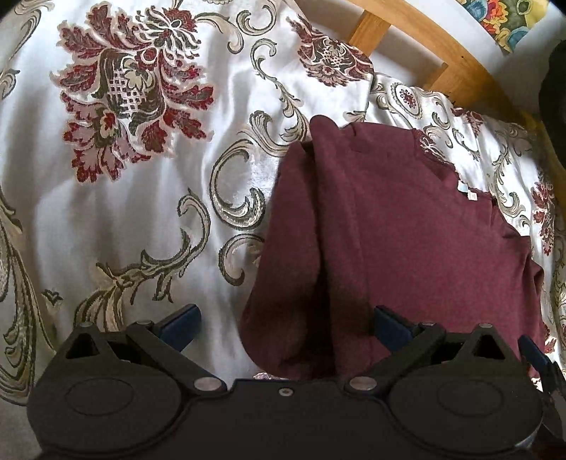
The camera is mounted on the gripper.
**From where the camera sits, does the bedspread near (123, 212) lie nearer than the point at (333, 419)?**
nope

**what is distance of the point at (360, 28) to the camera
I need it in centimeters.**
31.4 centimeters

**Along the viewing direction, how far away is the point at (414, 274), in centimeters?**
21.7 centimeters

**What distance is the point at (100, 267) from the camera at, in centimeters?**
12.8 centimeters

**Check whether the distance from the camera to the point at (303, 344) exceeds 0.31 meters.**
nope

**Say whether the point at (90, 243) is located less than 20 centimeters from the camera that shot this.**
yep

